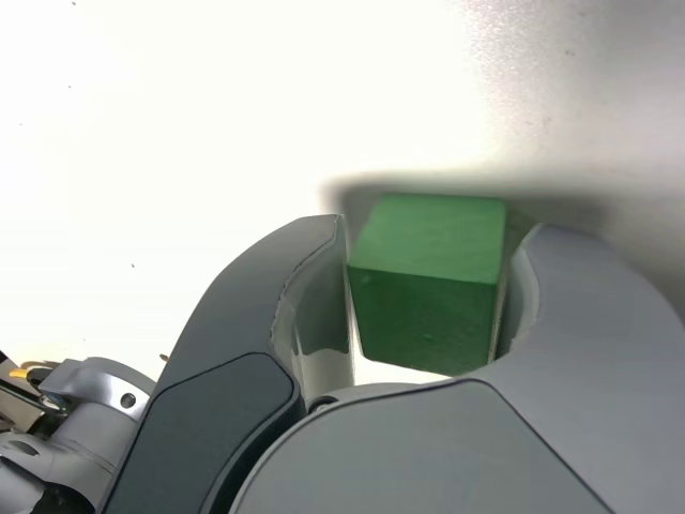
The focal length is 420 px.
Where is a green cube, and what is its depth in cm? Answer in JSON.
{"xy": [424, 265], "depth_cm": 10.6}
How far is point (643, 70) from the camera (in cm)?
9.6
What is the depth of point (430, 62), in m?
0.111
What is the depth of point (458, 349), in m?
0.112
